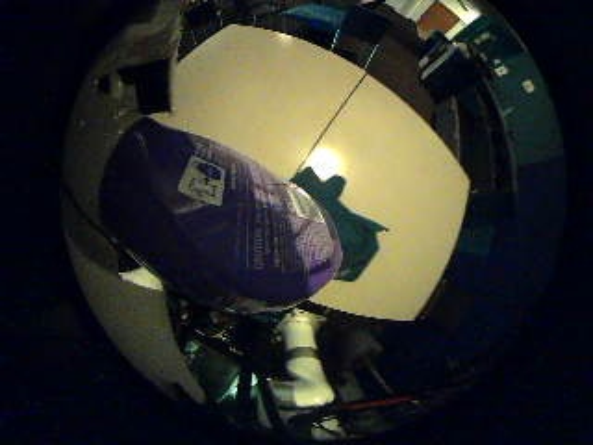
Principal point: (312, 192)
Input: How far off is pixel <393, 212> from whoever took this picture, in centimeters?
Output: Looks like 41.3 centimetres.
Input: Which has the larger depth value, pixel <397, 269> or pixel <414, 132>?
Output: Pixel <414, 132> sits farther back.
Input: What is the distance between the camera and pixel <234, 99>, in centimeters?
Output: Approximately 38.0 centimetres.
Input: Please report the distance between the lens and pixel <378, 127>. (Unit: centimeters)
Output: Its depth is about 44.0 centimetres.
